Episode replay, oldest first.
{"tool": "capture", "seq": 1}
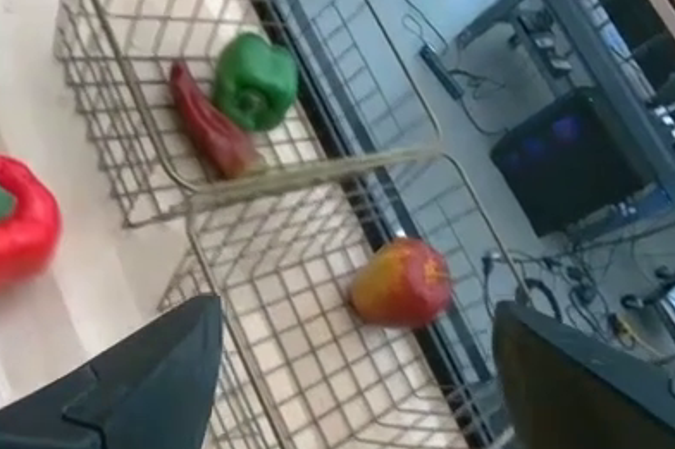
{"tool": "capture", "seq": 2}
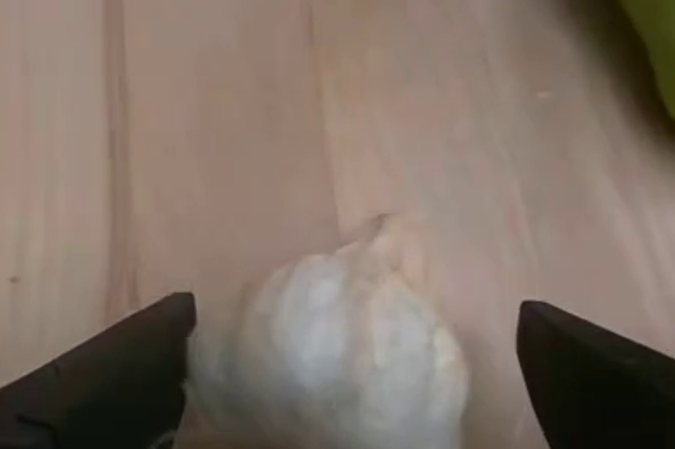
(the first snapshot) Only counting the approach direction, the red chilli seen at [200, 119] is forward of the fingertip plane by 38 centimetres.
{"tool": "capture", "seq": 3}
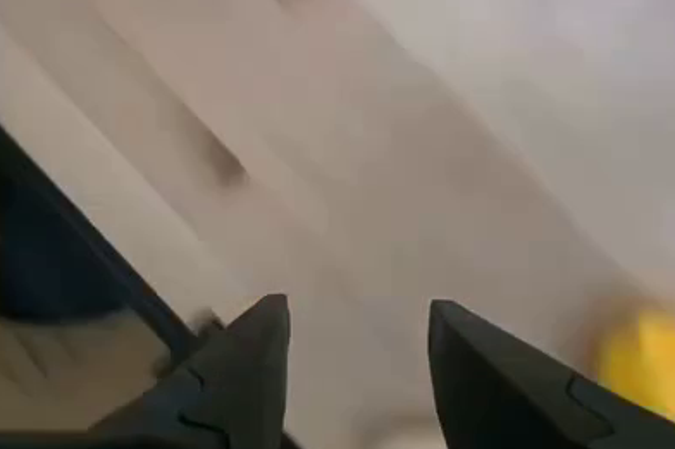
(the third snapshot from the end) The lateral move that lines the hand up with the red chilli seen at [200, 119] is 11 centimetres left.
